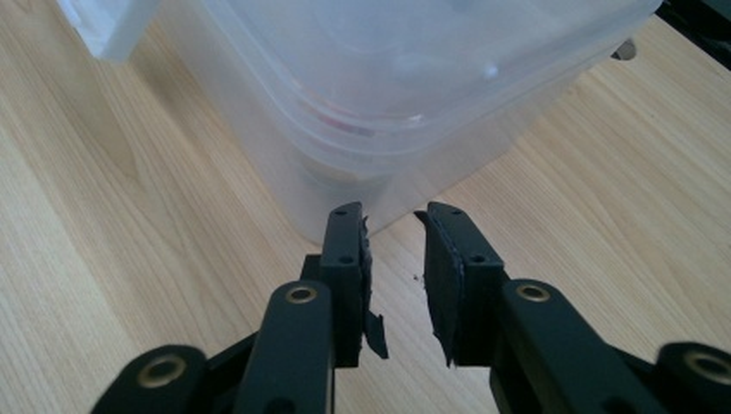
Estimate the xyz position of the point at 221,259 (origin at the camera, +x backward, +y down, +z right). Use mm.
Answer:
(-190, 27, -73)

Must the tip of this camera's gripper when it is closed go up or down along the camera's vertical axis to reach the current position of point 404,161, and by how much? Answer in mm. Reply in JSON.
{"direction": "up", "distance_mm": 21}

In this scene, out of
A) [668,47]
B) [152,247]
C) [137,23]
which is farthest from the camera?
[668,47]

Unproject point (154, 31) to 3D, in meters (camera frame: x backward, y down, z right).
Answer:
(-0.246, -0.116, -0.139)

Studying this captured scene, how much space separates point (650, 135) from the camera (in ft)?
0.962

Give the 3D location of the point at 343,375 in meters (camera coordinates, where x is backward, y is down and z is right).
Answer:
(-0.178, 0.080, -0.010)

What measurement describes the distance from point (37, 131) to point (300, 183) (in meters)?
0.157

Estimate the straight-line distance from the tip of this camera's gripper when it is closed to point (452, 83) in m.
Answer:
0.052

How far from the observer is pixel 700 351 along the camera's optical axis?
58 millimetres

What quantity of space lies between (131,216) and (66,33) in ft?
0.452

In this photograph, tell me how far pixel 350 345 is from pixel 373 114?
69 millimetres

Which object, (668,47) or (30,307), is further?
(668,47)

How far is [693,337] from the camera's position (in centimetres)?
22.3

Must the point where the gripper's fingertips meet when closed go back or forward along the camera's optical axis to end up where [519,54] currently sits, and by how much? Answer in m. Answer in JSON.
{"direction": "forward", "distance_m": 0.024}

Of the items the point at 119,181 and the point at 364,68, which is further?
the point at 119,181

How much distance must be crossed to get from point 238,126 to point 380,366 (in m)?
0.147

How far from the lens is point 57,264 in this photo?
175mm

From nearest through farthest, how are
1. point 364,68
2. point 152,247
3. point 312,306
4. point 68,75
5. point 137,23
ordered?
point 312,306 → point 364,68 → point 137,23 → point 152,247 → point 68,75

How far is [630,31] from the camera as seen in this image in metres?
0.174

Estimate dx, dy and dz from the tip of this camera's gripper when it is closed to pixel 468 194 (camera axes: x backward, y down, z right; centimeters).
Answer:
(-12.4, -1.5, 5.6)

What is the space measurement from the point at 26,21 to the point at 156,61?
8.0 centimetres

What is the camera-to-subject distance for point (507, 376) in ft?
0.231

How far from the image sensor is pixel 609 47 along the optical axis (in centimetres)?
17.1

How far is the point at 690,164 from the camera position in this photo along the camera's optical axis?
28.7 centimetres

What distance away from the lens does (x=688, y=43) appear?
36.0 cm

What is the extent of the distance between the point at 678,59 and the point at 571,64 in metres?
0.287
